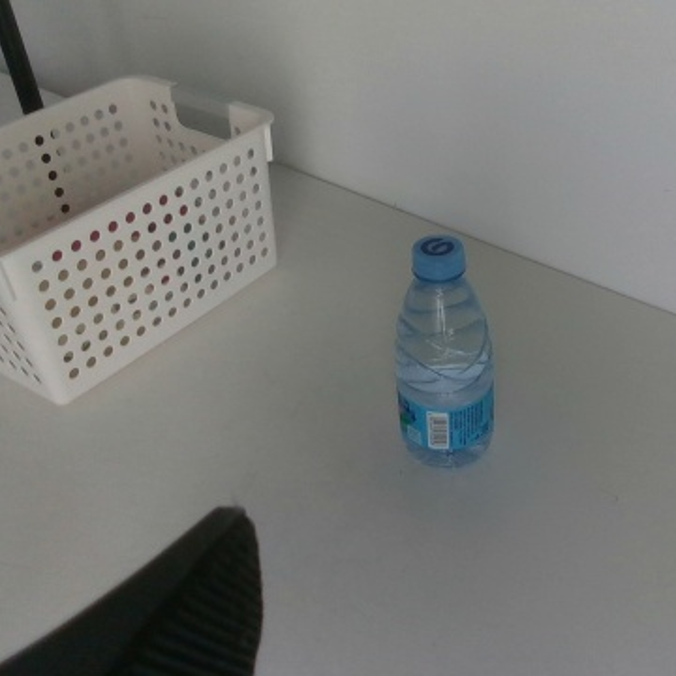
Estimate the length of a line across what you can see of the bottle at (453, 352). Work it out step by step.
True size ≈ 5.9 cm
Edge pixels: (395, 352), (491, 352)
Size in pixels = 491 - 395 = 96 px
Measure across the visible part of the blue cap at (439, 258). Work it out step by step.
True size ≈ 2.9 cm
Edge pixels: (414, 258), (464, 258)
Size in pixels = 464 - 414 = 50 px
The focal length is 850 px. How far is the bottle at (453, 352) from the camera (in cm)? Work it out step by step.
Distance from the camera = focal length · true size / size in pixels = 850 · 5.9 / 96 = 52.2 cm
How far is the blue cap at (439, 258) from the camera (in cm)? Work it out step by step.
Distance from the camera = focal length · true size / size in pixels = 850 · 2.9 / 50 = 49.3 cm
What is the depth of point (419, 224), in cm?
84.4
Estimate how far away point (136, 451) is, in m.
0.61
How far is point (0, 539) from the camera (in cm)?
55.1
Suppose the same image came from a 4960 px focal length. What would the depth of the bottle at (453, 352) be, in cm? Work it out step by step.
Distance from the camera = focal length · true size / size in pixels = 4960 · 5.9 / 96 = 304.8 cm
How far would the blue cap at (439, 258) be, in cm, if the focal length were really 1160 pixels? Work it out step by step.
Distance from the camera = focal length · true size / size in pixels = 1160 · 2.9 / 50 = 67.3 cm
